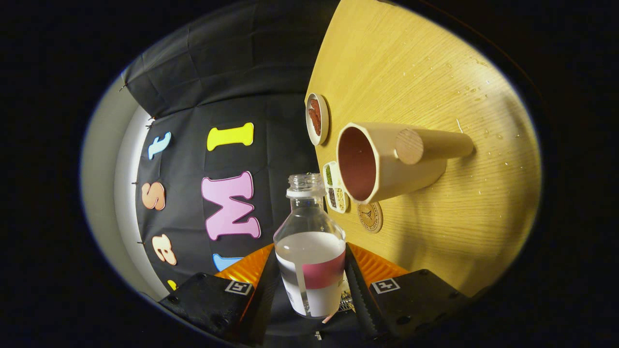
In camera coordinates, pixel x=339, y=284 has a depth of 113 mm.
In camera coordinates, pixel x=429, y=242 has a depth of 136 mm.
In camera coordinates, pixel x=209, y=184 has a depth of 709 mm.
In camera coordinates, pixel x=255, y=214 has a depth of 700 mm.
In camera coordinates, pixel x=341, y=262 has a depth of 109 mm.
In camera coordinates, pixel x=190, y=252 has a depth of 586 mm.
